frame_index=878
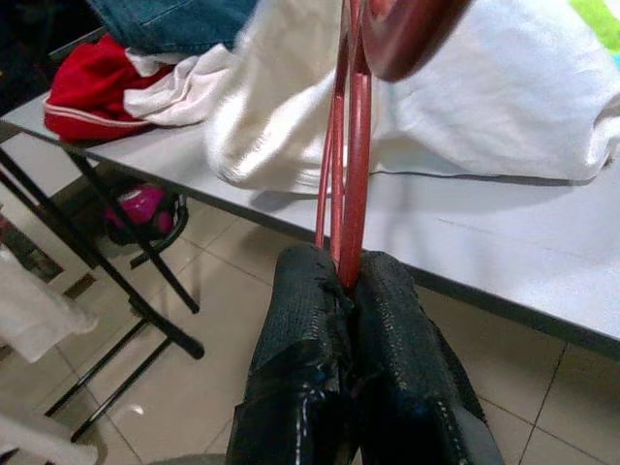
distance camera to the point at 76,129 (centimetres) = 49.1
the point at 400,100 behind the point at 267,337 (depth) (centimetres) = 16.0
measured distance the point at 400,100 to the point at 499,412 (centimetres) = 80.2
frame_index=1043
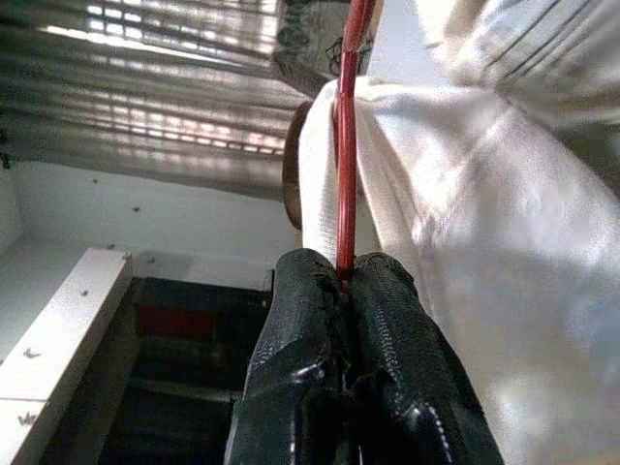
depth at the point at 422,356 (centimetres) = 6.1
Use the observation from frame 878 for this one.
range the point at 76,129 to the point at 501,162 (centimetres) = 49.0
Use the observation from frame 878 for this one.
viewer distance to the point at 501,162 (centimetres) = 22.5
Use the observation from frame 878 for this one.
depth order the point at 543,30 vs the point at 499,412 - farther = point at 499,412
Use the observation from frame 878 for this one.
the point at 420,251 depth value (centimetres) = 22.5
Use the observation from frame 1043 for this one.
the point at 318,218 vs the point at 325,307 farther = point at 318,218
